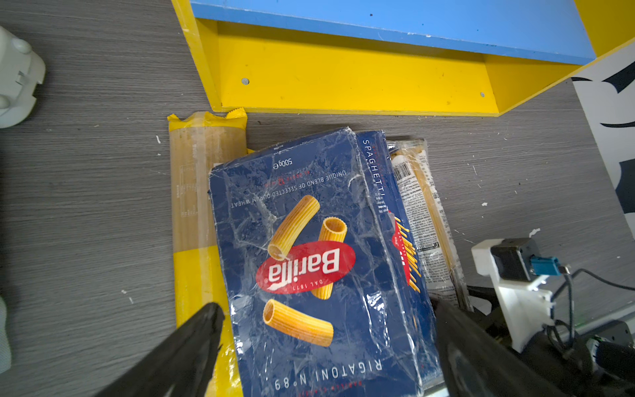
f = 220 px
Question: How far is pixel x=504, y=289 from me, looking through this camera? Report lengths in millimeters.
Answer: 214

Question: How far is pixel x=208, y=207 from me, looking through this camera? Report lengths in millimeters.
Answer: 239

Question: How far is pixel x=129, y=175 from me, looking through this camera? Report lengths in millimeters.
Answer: 251

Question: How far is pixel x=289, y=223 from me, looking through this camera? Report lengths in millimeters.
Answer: 196

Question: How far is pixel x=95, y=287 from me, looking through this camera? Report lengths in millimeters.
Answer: 223

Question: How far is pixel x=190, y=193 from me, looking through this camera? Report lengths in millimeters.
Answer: 242

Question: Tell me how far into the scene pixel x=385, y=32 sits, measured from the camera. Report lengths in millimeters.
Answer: 208

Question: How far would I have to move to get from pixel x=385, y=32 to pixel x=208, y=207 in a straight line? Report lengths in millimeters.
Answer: 241

